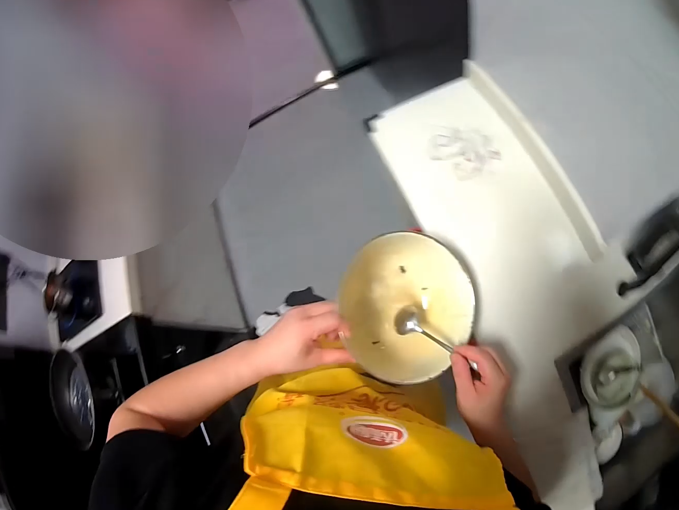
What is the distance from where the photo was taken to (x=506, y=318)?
474mm

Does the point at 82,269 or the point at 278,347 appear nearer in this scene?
the point at 278,347

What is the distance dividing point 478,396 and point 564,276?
28.4 cm

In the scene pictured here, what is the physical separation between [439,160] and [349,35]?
1.378 metres

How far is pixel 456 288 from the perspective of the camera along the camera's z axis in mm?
451

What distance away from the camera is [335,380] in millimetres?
397

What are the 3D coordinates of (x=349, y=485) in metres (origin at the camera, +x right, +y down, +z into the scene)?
(0.008, 0.178, 0.200)

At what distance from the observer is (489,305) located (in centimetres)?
48.6

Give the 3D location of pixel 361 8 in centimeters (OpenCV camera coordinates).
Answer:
(10.5, -116.2, 118.3)

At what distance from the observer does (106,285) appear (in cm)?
88.0

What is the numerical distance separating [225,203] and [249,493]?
66.56 inches

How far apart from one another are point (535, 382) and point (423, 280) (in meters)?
0.264

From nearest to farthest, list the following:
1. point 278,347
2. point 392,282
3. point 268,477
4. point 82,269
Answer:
point 268,477, point 278,347, point 392,282, point 82,269

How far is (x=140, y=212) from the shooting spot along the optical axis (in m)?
1.031

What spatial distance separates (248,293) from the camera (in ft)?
5.245

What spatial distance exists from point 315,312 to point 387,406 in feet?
0.485

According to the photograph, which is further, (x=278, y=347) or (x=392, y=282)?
(x=392, y=282)

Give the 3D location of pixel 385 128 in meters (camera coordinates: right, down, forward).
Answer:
(0.093, -0.258, 0.612)

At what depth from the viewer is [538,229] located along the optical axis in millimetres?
472

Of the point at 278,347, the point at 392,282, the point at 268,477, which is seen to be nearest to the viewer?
the point at 268,477

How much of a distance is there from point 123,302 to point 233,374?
731 mm

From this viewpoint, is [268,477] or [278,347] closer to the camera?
[268,477]

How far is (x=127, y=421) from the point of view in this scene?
0.941 ft
